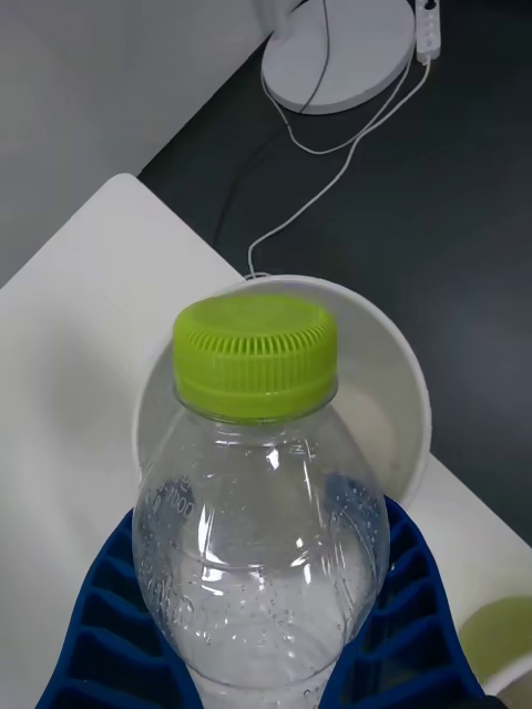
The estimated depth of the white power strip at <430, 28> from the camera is 1.51 m.
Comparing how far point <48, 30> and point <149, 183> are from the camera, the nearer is point <48, 30>.
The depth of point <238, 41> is 1.71 m.
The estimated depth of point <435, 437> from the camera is 1.15 m.
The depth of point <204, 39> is 1.61 m.
